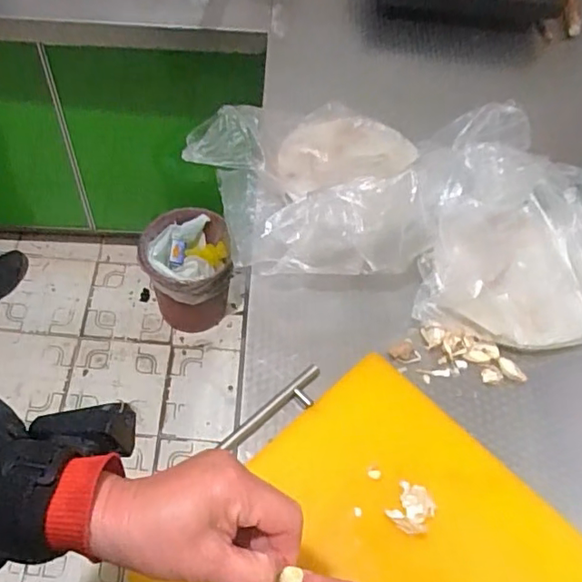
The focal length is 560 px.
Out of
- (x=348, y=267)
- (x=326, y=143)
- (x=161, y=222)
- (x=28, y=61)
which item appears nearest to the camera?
(x=348, y=267)

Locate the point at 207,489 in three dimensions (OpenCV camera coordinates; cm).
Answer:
(-4.7, 10.6, 29.3)

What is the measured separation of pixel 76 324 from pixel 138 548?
1.23 meters

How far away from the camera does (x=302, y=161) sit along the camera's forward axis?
2.419 ft

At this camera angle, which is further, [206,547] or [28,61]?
[28,61]

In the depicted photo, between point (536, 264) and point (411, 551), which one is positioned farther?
point (536, 264)

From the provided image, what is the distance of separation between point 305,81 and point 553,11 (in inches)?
14.54

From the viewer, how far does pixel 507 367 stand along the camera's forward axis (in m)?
0.64

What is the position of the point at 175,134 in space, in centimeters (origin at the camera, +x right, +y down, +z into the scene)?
(-26.0, -33.6, 120.5)

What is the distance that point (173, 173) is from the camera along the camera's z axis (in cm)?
131.8

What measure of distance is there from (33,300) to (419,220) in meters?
1.17

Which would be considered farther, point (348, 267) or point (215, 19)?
point (215, 19)

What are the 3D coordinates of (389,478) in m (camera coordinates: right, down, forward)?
(0.087, 0.179, 0.552)

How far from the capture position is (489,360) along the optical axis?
25.41 inches

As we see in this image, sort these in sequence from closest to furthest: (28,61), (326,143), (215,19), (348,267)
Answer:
(348,267)
(326,143)
(215,19)
(28,61)

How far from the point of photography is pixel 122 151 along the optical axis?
126.1cm

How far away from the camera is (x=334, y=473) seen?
550 mm

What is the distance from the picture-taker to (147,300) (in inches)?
57.71

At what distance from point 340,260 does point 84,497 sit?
1.311ft

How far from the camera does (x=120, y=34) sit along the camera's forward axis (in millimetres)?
938

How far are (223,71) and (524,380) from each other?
71.4 cm

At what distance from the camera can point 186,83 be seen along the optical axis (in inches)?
41.49

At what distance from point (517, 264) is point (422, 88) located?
45.2cm
